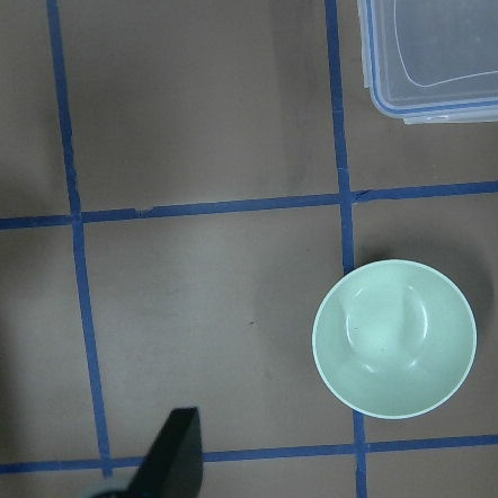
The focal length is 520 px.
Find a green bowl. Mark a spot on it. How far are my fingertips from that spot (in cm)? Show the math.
Where the fingertips would meet: at (357, 419), depth ~ 16.0 cm
Green bowl: at (394, 328), depth ~ 47.9 cm
Forward = object depth - fingertip depth = 47.9 - 16.0 = 31.9 cm
Right of the fingertips ~ 5.6 cm
Down from the fingertips ~ 3.6 cm
Distance = sqrt(forward**2 + right**2 + down**2) = sqrt(31.9**2 + 5.6**2 + 3.6**2) = 32.6 cm
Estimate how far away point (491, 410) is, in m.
0.492
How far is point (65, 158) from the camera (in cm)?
46.6
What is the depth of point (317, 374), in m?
0.490
